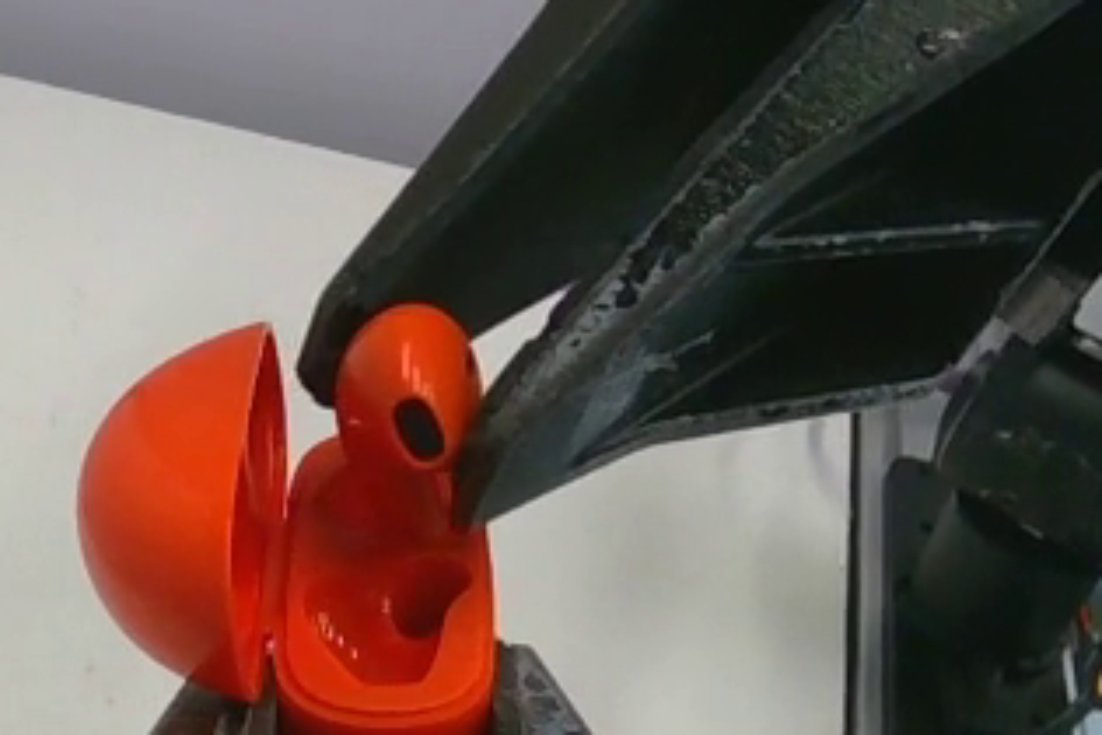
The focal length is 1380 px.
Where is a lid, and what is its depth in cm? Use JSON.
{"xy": [183, 488], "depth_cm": 12.0}
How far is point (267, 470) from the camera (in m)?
0.135
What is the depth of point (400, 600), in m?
0.133
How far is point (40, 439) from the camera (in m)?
0.585
